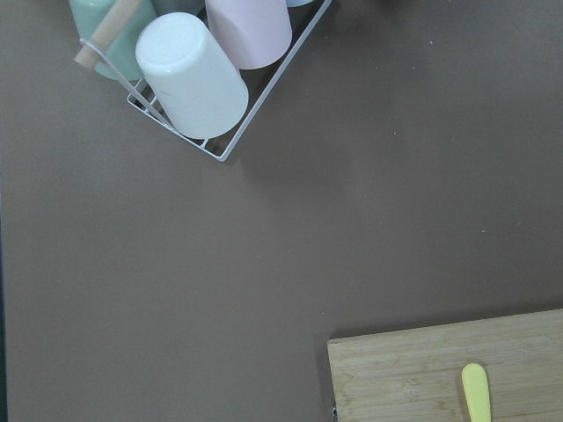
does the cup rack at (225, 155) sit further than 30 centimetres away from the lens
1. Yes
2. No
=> 1.
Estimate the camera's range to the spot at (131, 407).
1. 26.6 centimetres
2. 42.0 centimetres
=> 2.
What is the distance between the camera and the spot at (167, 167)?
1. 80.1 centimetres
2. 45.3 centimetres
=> 2.
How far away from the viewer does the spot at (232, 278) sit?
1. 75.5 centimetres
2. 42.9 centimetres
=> 2.
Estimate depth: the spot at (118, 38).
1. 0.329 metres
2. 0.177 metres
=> 1.
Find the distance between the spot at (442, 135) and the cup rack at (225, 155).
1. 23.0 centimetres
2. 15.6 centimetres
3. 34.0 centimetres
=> 1.
